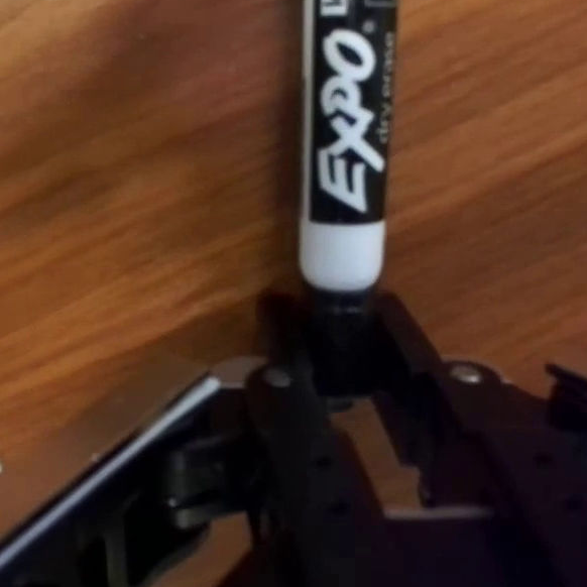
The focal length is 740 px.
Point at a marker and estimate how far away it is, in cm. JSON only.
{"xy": [342, 53], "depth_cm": 13.1}
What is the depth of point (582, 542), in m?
0.080
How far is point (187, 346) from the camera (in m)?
0.172
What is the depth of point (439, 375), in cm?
12.7
